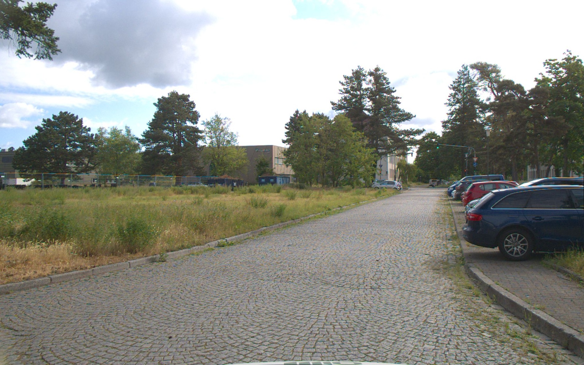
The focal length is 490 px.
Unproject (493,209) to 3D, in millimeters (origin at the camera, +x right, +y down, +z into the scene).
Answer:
(4045, 591, 10081)

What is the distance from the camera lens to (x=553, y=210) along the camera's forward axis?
9606 millimetres

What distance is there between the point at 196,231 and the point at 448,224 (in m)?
9.41

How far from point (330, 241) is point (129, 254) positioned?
513 cm

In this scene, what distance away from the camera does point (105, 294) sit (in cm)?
681

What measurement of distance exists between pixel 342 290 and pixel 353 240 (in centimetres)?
595

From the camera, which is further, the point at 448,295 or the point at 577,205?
the point at 577,205

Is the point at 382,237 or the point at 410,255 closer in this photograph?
the point at 410,255

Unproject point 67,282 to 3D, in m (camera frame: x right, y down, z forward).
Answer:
(-3.72, 1.60, 7.98)

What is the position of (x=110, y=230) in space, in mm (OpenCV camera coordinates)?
(-4437, 1155, 11706)

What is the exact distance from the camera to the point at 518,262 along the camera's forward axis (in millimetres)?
9635

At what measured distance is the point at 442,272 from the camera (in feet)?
28.4

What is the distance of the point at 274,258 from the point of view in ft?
32.8

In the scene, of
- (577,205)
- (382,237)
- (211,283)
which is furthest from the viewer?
(382,237)

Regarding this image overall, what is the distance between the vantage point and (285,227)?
1772 centimetres

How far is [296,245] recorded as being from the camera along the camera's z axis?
39.5ft

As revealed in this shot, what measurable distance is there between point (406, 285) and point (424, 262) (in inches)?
91.9

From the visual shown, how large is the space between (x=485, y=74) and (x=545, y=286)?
261 ft

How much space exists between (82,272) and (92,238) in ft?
4.78

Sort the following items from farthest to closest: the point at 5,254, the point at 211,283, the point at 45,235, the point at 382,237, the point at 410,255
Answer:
the point at 382,237 > the point at 45,235 > the point at 410,255 > the point at 5,254 > the point at 211,283

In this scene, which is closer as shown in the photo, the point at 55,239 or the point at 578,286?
the point at 578,286

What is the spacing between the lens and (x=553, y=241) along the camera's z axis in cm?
958

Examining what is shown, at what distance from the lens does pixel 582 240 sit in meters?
9.40
